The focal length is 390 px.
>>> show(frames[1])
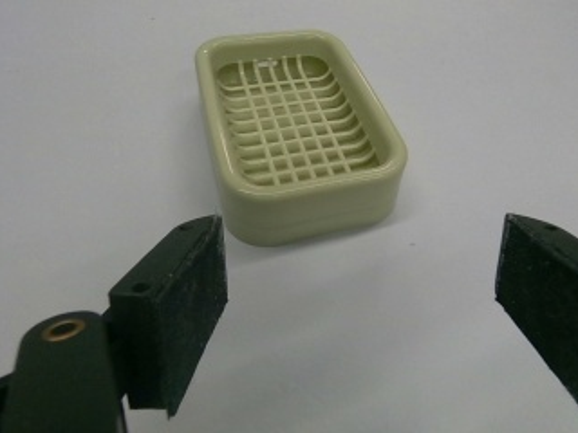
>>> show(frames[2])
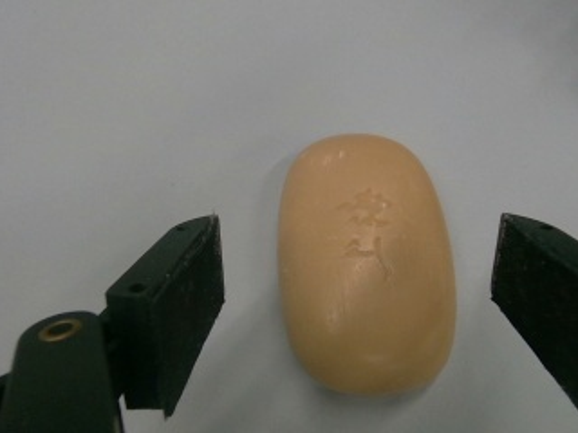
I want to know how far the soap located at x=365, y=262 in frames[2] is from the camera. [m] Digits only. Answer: 0.122
